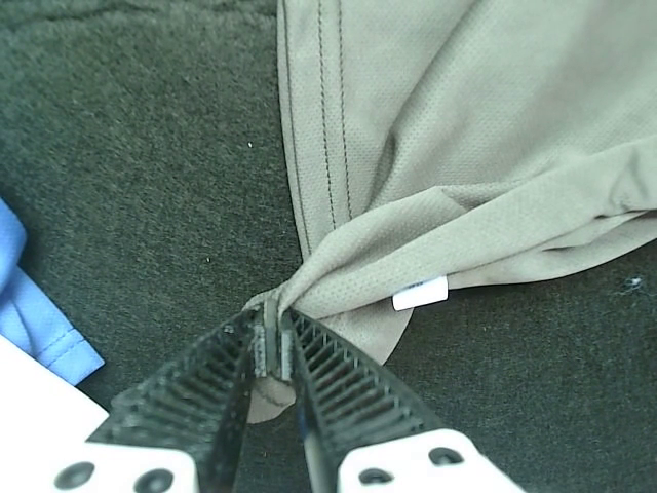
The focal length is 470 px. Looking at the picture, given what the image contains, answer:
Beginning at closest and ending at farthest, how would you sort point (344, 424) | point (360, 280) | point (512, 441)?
point (344, 424) → point (360, 280) → point (512, 441)

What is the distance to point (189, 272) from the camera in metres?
0.179

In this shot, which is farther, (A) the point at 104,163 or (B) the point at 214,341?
(A) the point at 104,163

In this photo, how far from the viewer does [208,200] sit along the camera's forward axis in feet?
0.557

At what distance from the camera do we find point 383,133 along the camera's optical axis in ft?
0.501

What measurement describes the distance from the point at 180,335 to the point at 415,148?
0.380ft

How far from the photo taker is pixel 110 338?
0.188 metres

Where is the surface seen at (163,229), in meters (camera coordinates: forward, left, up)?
(0.173, 0.057, 0.004)

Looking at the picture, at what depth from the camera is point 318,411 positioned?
9.2 centimetres

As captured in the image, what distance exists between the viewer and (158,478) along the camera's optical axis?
0.072 m

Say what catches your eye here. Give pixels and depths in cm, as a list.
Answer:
- small white tag [421, 296]: 15.0 cm

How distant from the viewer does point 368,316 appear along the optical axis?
0.521 ft

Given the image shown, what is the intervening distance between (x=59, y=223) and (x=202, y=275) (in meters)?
0.055

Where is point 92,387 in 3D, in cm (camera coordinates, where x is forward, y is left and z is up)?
(19.5, 9.4, -6.1)

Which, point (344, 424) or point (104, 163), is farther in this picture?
point (104, 163)

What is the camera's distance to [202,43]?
154 mm

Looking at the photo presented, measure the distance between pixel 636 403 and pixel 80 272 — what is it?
9.06 inches

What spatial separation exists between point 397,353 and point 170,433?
0.121 m
